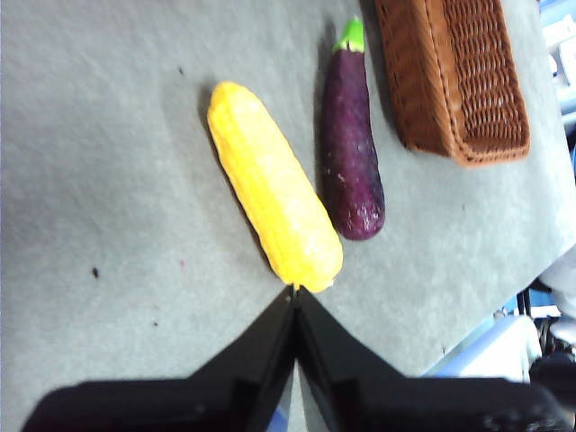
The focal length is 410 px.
- the surface at <396, 154>/the surface at <103, 19> closer to camera: The surface at <103, 19>
- the eggplant at <351, 145>/the surface at <198, 228> closer to camera: The surface at <198, 228>
- the surface at <34, 304>/the surface at <294, 49> closer to camera: The surface at <34, 304>
- sensor-to-surface at <239, 29> distance: 10.6 inches
